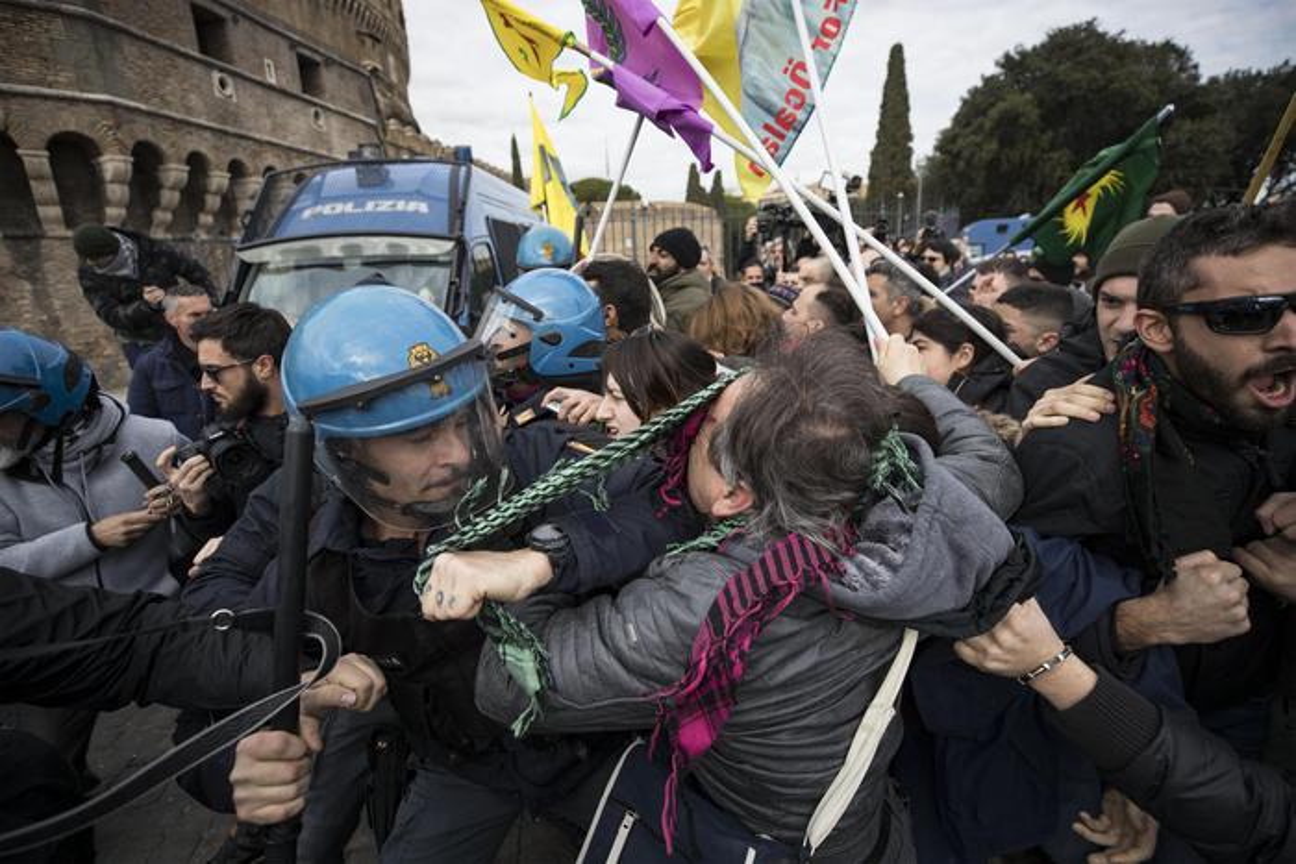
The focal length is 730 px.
- the spot at [1174, 581] or the spot at [578, 670] nearer camera: The spot at [578, 670]
- deeper object, the scarf at [745, 626] vs the spot at [200, 652]: The spot at [200, 652]
- lens-to-blue riot helmet at [395, 406] distance: 91.0 centimeters
- camera depth of the spot at [1093, 432]: 112.5 centimeters
